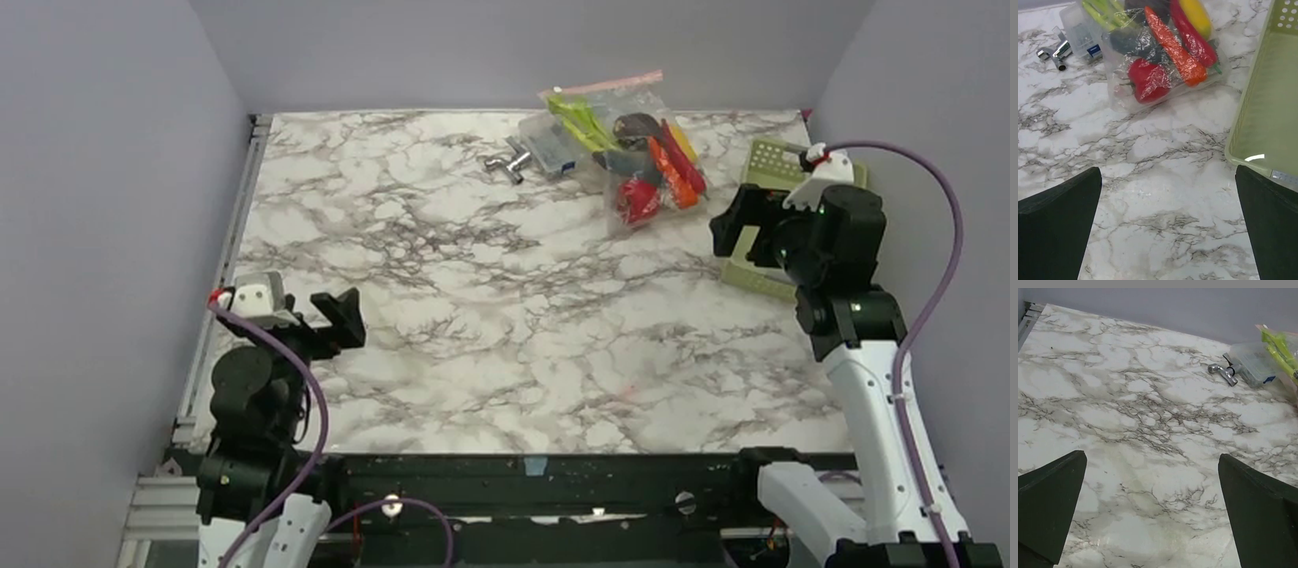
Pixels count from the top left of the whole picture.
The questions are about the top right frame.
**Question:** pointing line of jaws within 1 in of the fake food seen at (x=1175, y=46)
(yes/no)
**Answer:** no

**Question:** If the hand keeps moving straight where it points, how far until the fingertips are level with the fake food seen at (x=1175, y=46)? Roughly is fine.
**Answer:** 27 cm

